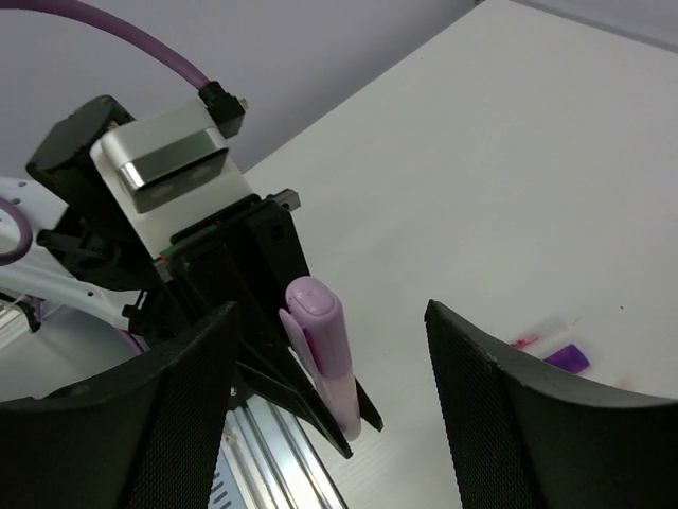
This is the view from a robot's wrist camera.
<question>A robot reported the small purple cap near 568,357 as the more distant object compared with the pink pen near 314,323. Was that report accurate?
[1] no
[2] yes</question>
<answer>2</answer>
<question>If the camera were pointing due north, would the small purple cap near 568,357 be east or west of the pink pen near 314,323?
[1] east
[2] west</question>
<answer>1</answer>
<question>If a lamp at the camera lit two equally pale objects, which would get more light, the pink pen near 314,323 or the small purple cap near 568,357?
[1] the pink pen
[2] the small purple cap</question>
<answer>1</answer>
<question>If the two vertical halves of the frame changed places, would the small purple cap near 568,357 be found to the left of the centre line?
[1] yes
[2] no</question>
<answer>1</answer>
